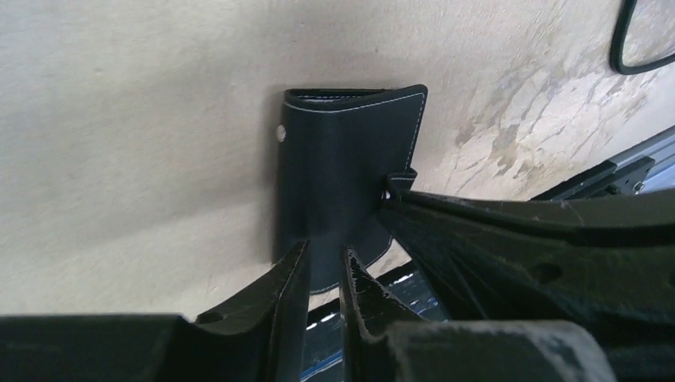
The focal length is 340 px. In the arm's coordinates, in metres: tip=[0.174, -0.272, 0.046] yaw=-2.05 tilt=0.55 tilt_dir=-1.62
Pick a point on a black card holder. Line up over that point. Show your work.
Black card holder: pixel (348, 131)
Going straight down, the gripper lands at: (303, 221)
Offset right in the image ≈ 0.021 m
Offset up in the image ≈ 0.044 m
Image right, in the arm's axes = (cos(yaw), sin(yaw)) = (cos(-2.05), sin(-2.05)) = (-0.461, -0.887)
Image up, in the arm's axes = (-sin(yaw), cos(yaw)) = (0.887, -0.461)
Move = offset right · image right + offset up · image up = 0.021 · (-0.461, -0.887) + 0.044 · (0.887, -0.461) = (0.029, -0.039) m
Goal = tip + move = (0.174, -0.272) + (0.029, -0.039) = (0.203, -0.311) m
Distance to move = √(0.029² + (-0.039)²) = 0.049 m
Lined up before moving (within 0.02 m)? 0.049 ≥ 0.02, so no
